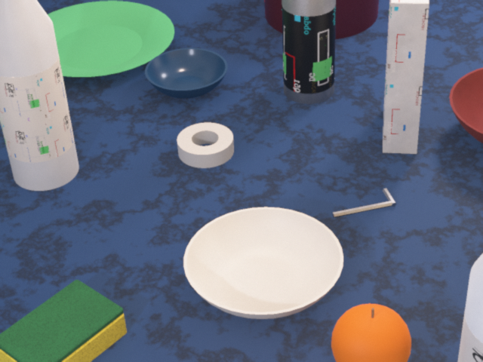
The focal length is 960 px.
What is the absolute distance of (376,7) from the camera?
1.361 metres

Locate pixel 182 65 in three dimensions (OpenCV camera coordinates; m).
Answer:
(-0.079, -0.154, 1.273)

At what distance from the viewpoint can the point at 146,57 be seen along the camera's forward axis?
1288 mm

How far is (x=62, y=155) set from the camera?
3.519ft

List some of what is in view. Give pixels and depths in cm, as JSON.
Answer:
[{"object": "plate", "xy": [109, 37], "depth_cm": 136.0}, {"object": "hex key", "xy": [367, 207], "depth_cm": 102.9}]

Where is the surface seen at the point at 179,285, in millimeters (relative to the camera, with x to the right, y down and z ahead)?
(-61, 104, 952)

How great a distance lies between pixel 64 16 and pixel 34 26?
1.395ft

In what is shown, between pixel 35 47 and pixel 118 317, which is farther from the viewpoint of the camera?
pixel 35 47

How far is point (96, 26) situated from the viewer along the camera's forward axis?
4.550 ft

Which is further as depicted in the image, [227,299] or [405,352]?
[227,299]

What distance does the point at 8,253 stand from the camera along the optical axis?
1.002 metres

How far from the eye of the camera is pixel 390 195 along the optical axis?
1.043m

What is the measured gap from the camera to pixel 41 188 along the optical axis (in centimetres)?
108.4

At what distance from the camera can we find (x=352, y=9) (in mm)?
1313

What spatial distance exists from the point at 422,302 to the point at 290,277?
0.131 m

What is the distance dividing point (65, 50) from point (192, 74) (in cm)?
19.8

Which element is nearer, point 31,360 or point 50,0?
point 31,360

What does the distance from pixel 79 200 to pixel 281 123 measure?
0.270 m
